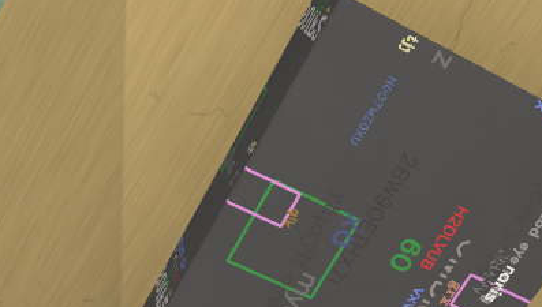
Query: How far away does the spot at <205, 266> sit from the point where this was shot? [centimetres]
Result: approx. 22.5 centimetres
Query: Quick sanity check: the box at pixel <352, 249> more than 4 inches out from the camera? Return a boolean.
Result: true
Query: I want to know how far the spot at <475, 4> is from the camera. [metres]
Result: approx. 0.240 metres
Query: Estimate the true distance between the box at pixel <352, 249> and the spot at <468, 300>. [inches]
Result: approx. 1.5 inches
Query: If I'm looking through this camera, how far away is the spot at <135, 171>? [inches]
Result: approx. 9.5 inches
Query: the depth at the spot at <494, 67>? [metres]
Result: approx. 0.247 metres
